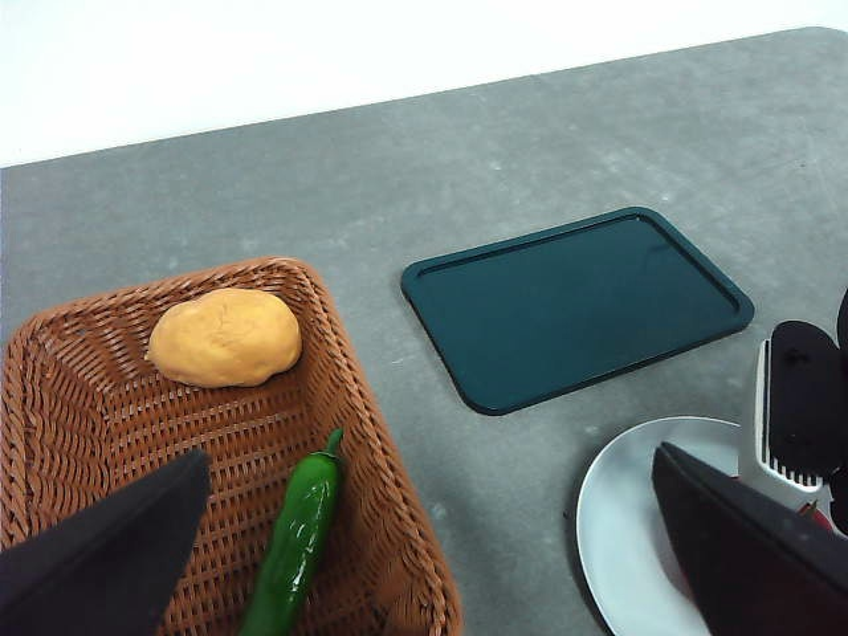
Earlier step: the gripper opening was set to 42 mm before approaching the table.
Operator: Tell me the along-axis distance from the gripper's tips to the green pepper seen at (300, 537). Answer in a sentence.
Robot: It's 6.3 inches.
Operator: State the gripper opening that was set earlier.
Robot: 42 mm
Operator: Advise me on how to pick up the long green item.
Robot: Grip it gently around the middle of its body, across its narrow width, rather than by the stem.
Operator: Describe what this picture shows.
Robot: A gray tabletop holds a brown woven basket with a green pepper and a yellowish-orange lump in it, a dark teal tray and a pale plate, with dark gripper parts at the edges of the view.
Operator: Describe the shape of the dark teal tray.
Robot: It is a flat rectangle with rounded corners.
